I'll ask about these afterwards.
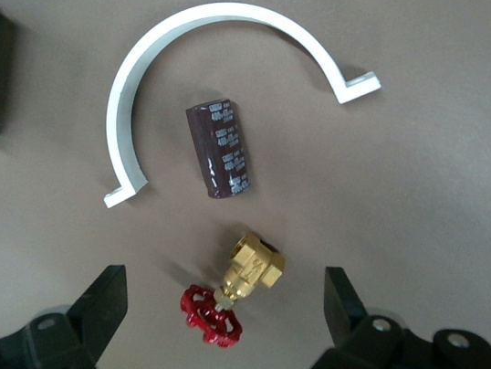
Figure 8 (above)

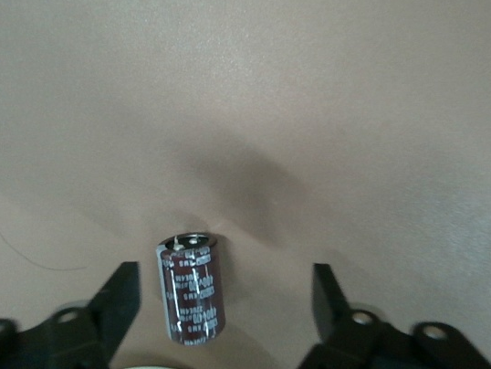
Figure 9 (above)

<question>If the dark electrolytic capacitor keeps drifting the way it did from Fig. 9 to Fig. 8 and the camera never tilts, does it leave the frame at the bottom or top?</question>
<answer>Top</answer>
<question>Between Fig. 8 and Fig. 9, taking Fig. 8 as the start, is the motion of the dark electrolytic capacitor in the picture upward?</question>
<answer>No</answer>
